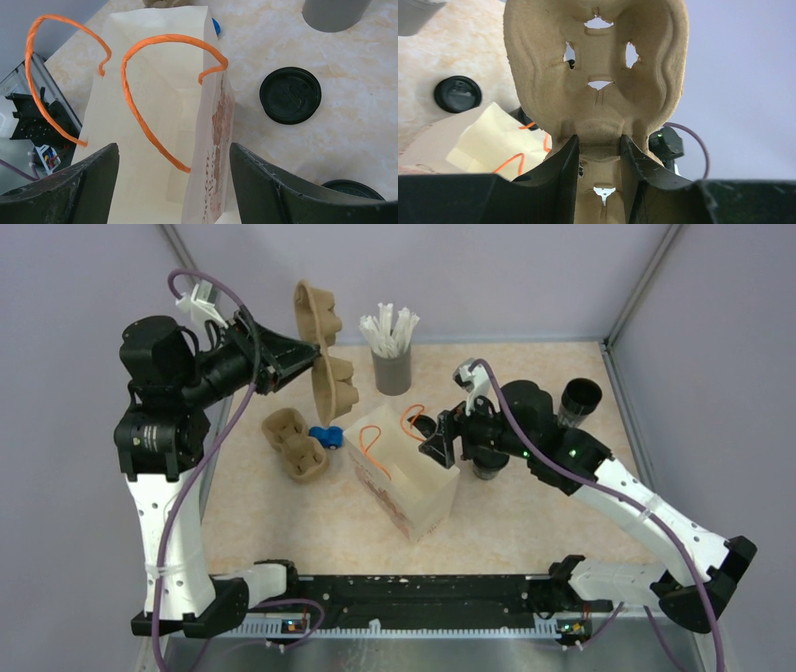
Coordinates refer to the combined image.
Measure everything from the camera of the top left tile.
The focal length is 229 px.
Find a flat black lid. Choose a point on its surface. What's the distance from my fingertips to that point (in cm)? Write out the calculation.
Where the fingertips would meet: pixel (174, 147), depth ≈ 14.9 cm
Flat black lid: pixel (290, 95), depth ≈ 38.0 cm
Forward = object depth - fingertip depth = 38.0 - 14.9 = 23.1 cm
Right of the fingertips ≈ 18.8 cm
Down from the fingertips ≈ -5.5 cm
Straight-line distance = √(forward² + right² + down²) = √(23.1² + 18.8² + (-5.5)²) = 30.3 cm
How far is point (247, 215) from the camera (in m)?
0.11
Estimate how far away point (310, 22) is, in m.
0.45
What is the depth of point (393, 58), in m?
0.39
